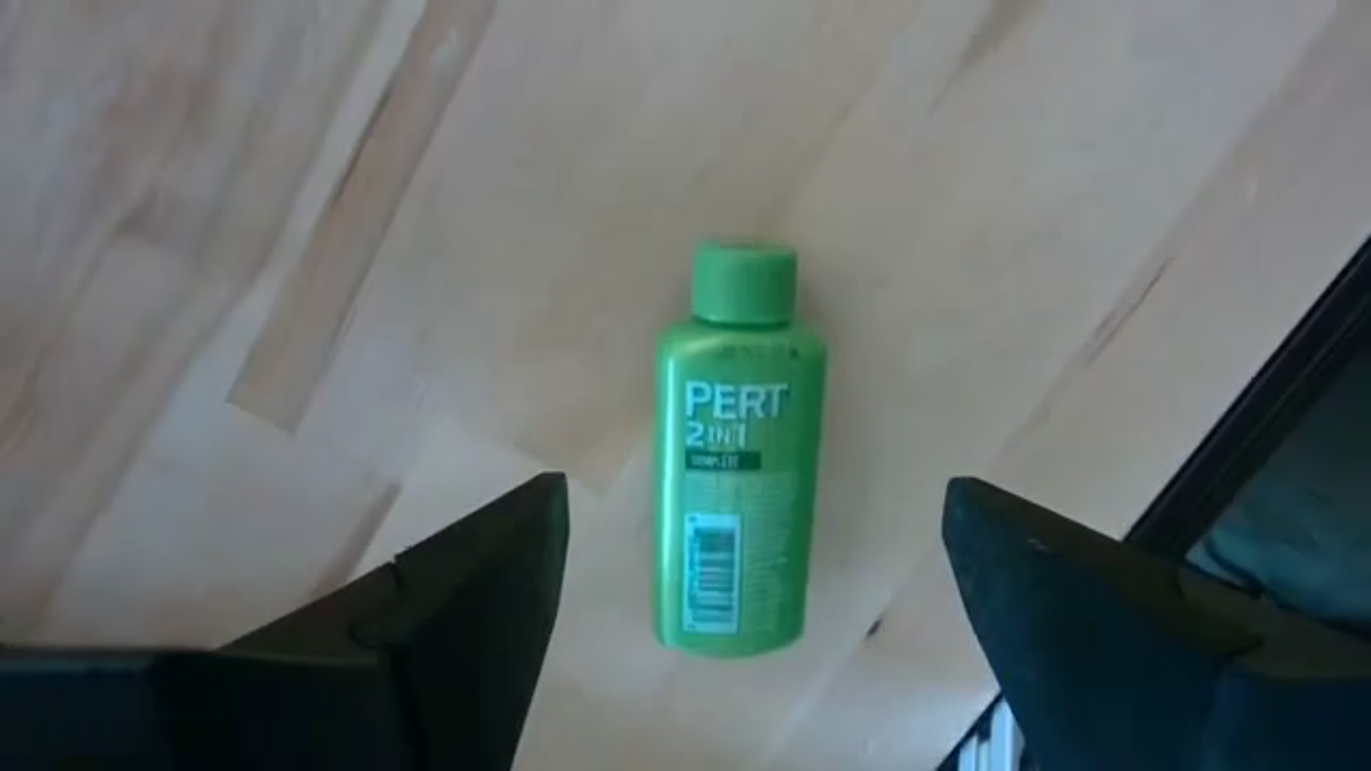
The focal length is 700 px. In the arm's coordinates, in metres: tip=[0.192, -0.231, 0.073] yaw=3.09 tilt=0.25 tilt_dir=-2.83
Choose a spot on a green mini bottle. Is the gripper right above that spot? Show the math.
Green mini bottle: at (733, 455)
Going straight down, the gripper lands at: (694, 434)
Offset right in the image ≈ 0.008 m
Offset up in the image ≈ -0.005 m
Image right, in the arm's axes = (cos(yaw), sin(yaw)) = (cos(3.09), sin(3.09)) = (-0.999, 0.052)
Image up, in the arm's axes = (-sin(yaw), cos(yaw)) = (-0.052, -0.999)
Move = offset right × image right + offset up × image up = 0.008 × (-0.999, 0.052) + (-0.005) × (-0.052, -0.999) = (-0.008, 0.005) m
Goal = tip + move = (0.192, -0.231) + (-0.008, 0.005) = (0.184, -0.226) m
Length of the move = √((-0.008)² + 0.005²) = 0.009 m
Lined up (within 0.02 m)? 0.009 < 0.02, so yes
